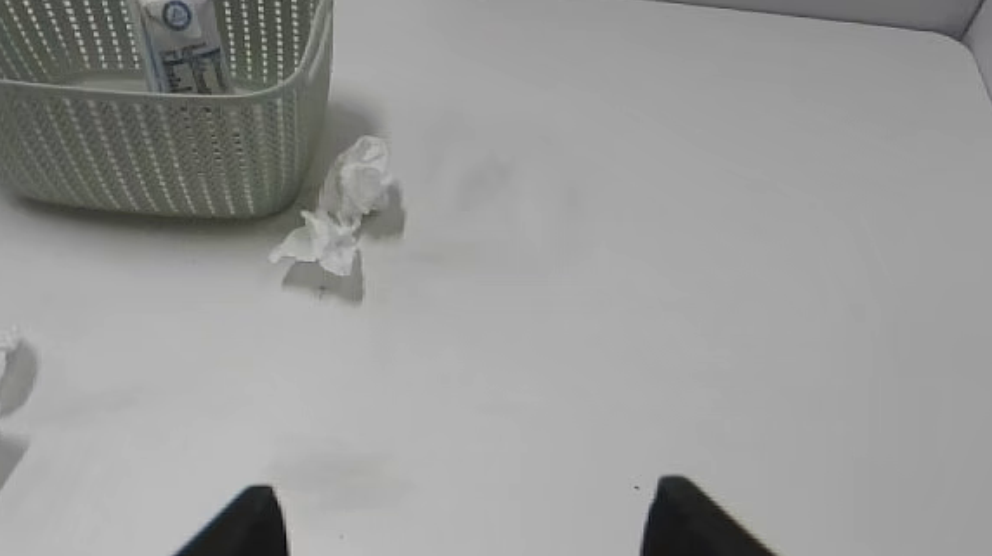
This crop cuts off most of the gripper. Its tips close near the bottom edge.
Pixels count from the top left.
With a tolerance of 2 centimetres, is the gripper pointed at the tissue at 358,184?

No

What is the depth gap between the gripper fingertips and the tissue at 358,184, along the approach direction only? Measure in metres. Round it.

0.37

